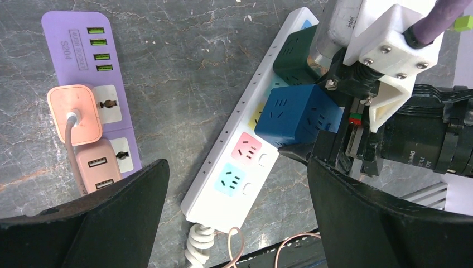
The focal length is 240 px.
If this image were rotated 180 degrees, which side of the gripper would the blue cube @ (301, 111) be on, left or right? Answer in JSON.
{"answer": "left"}

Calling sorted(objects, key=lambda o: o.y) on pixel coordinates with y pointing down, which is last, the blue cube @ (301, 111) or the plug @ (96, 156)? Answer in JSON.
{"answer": "the plug"}

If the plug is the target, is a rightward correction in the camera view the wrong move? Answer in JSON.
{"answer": "yes"}

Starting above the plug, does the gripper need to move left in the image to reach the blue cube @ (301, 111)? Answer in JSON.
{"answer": "no"}

